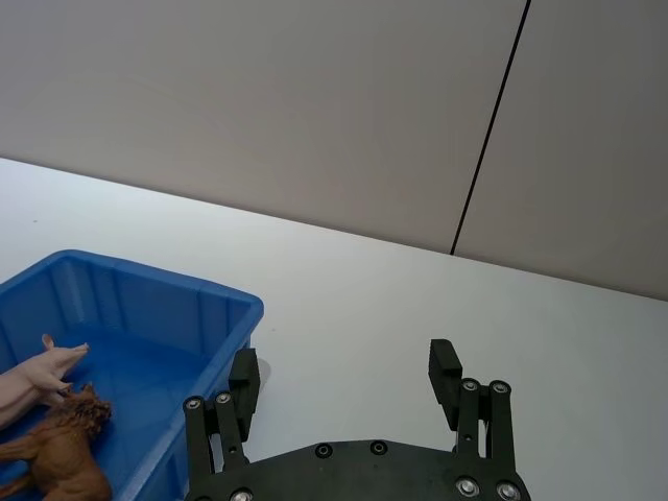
- What is the distance between the camera and the box at x=224, y=313?
Options: 556 millimetres | 315 millimetres
- 315 millimetres
- Estimate the camera's range to the pig at x=38, y=372.
Options: 271 millimetres | 539 millimetres
- 271 millimetres
- How far is point x=150, y=86 from me, looking through this camera?
Options: 2290 millimetres | 530 millimetres | 1102 millimetres
- 530 millimetres
- camera-to-point x=108, y=150 minus camera-to-point x=424, y=282?
Options: 70 millimetres | 104 millimetres | 155 millimetres | 47 millimetres
- 104 millimetres
- What's the depth to point x=438, y=147?
Options: 248 millimetres | 966 millimetres | 490 millimetres
- 490 millimetres
- In the actual world, the pig at x=38, y=372 is how far from point x=424, y=282?
Options: 536 millimetres | 376 millimetres
- 376 millimetres
- How far is point x=278, y=50 located from the box at x=224, y=313?
Options: 90 millimetres | 171 millimetres | 618 millimetres | 325 millimetres
- 325 millimetres
